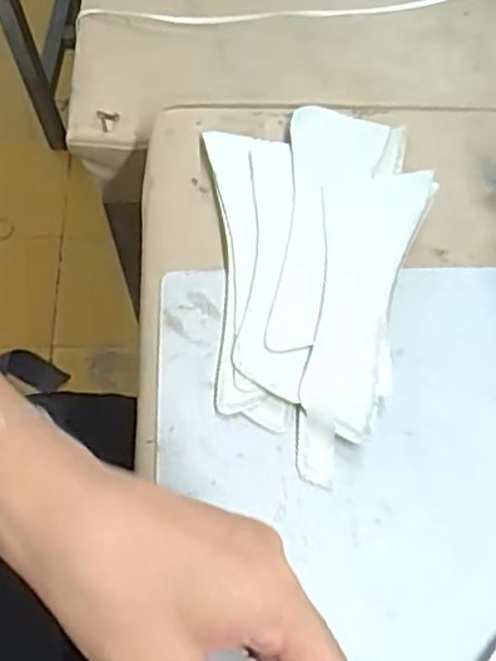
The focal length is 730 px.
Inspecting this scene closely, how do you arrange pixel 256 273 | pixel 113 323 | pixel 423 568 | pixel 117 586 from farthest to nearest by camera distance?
pixel 113 323, pixel 256 273, pixel 423 568, pixel 117 586

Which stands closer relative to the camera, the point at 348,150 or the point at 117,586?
the point at 117,586

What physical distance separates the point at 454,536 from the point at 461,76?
0.321m

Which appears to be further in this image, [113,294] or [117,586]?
[113,294]

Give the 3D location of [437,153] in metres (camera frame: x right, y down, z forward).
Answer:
(0.116, -0.109, 0.435)

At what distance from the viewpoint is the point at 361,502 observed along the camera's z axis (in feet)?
1.196

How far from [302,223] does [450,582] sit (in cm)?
19.8

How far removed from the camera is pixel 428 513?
0.364 m

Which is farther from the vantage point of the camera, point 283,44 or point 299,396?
point 283,44

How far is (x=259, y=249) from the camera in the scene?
396mm

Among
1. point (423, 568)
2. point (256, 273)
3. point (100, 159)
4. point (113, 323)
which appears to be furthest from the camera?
point (113, 323)

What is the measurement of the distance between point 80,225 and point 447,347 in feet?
3.216

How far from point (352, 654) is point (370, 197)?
0.234 m

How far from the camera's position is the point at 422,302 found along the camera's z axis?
1.311ft

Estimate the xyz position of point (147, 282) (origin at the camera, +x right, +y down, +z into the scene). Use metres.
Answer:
(-0.055, -0.027, 0.402)

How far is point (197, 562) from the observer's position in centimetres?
23.6

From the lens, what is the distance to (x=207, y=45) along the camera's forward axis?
50.1 centimetres

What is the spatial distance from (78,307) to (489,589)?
0.998 meters

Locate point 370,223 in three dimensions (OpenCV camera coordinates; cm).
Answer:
(6.9, -6.0, 40.3)

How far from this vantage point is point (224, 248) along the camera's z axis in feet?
1.337

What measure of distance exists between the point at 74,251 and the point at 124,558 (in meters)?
1.082

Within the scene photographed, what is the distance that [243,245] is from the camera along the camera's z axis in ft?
1.307

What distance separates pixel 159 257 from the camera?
1.334 feet
